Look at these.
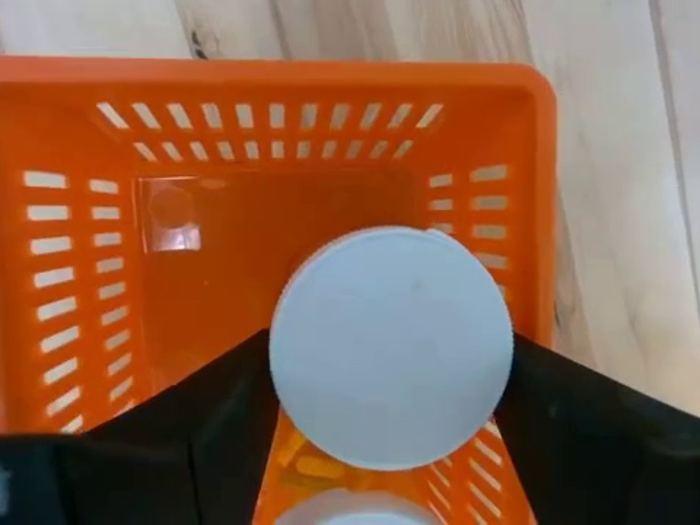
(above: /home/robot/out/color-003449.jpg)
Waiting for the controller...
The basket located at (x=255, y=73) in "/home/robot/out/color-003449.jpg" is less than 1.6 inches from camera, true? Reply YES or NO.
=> NO
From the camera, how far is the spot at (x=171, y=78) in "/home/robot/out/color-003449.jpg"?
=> Along the camera's viewing axis, the spot at (x=171, y=78) in "/home/robot/out/color-003449.jpg" is 3.4 inches out.
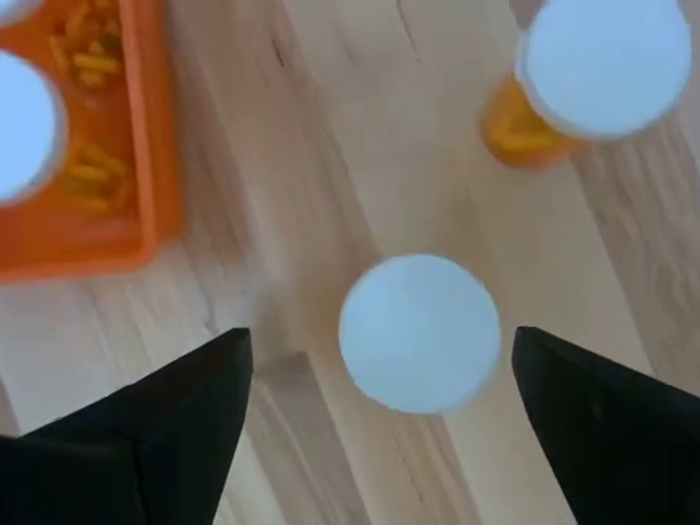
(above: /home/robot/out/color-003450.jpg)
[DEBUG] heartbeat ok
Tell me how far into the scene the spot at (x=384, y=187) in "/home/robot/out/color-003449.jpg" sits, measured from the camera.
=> The distance from the camera to the spot at (x=384, y=187) in "/home/robot/out/color-003449.jpg" is 5.9 inches.
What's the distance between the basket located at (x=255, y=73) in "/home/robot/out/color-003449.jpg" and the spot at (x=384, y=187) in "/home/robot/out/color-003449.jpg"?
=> The 3D distance between the basket located at (x=255, y=73) in "/home/robot/out/color-003449.jpg" and the spot at (x=384, y=187) in "/home/robot/out/color-003449.jpg" comes to 2.7 inches.
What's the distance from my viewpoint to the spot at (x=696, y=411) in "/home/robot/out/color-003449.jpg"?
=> The distance from the camera to the spot at (x=696, y=411) in "/home/robot/out/color-003449.jpg" is 6.9 inches.
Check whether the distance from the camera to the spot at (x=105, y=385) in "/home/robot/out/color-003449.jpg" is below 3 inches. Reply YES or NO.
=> NO
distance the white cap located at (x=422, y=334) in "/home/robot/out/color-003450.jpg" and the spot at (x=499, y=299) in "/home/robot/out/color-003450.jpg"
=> The segment joining the white cap located at (x=422, y=334) in "/home/robot/out/color-003450.jpg" and the spot at (x=499, y=299) in "/home/robot/out/color-003450.jpg" has a length of 3.0 inches.
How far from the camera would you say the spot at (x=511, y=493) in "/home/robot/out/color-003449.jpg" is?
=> The depth of the spot at (x=511, y=493) in "/home/robot/out/color-003449.jpg" is 4.3 inches.
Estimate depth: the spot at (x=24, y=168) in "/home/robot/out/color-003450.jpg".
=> The distance between the lens and the spot at (x=24, y=168) in "/home/robot/out/color-003450.jpg" is 5.3 inches.
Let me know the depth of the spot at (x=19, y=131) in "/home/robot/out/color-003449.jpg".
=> The z-distance from the camera to the spot at (x=19, y=131) in "/home/robot/out/color-003449.jpg" is 3.6 inches.
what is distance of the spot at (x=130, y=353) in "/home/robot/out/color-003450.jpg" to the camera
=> The spot at (x=130, y=353) in "/home/robot/out/color-003450.jpg" is at a depth of 7.9 inches.
